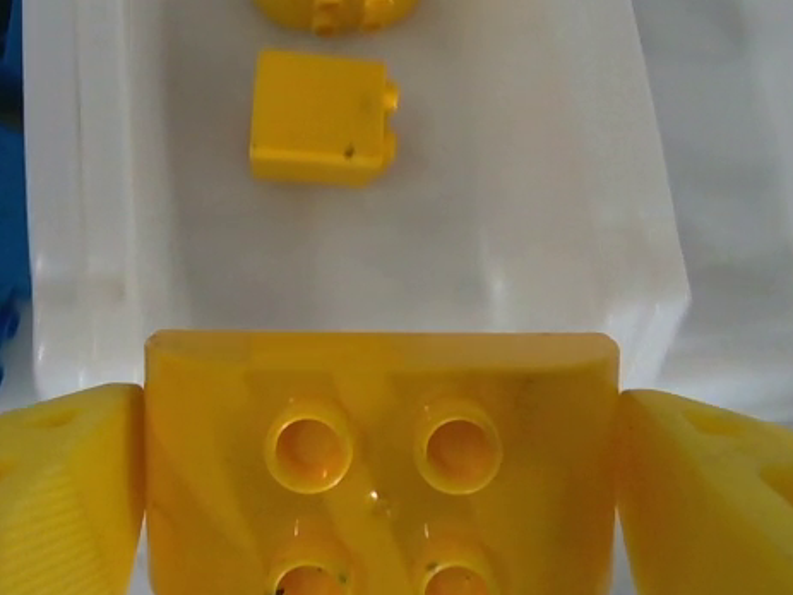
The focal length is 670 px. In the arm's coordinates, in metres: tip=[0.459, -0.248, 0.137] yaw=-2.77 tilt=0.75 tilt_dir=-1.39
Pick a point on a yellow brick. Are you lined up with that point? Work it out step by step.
Yellow brick: at (381, 396)
Going straight down, the gripper lands at: (381, 422)
Gap right in the image ≈ -0.004 m
Gap up in the image ≈ 0.005 m
Image right, in the arm's axes = (cos(yaw), sin(yaw)) = (cos(-2.77), sin(-2.77)) = (-0.932, -0.363)
Image up, in the arm's axes = (-sin(yaw), cos(yaw)) = (0.363, -0.932)
Move = gap right × image right + gap up × image up = -0.004 × (-0.932, -0.363) + 0.005 × (0.363, -0.932) = (0.006, -0.003) m
Target = tip + move = (0.459, -0.248) + (0.006, -0.003) = (0.465, -0.251) m
Length of the move = √(0.006² + (-0.003)²) = 0.007 m
Lined up (within 0.02 m)? 0.007 < 0.02, so yes
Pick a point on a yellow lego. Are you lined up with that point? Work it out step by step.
Yellow lego: at (381, 474)
Going straight down, the gripper lands at: (381, 422)
Gap right in the image ≈ -0.003 m
Gap up in the image ≈ -0.004 m
Image right, in the arm's axes = (cos(yaw), sin(yaw)) = (cos(-2.77), sin(-2.77)) = (-0.932, -0.363)
Image up, in the arm's axes = (-sin(yaw), cos(yaw)) = (0.363, -0.932)
Move = gap right × image right + gap up × image up = -0.003 × (-0.932, -0.363) + (-0.004) × (0.363, -0.932) = (0.001, 0.005) m
Target = tip + move = (0.459, -0.248) + (0.001, 0.005) = (0.460, -0.243) m
Length of the move = √(0.001² + 0.005²) = 0.005 m
Lined up (within 0.02 m)? 0.005 < 0.02, so yes
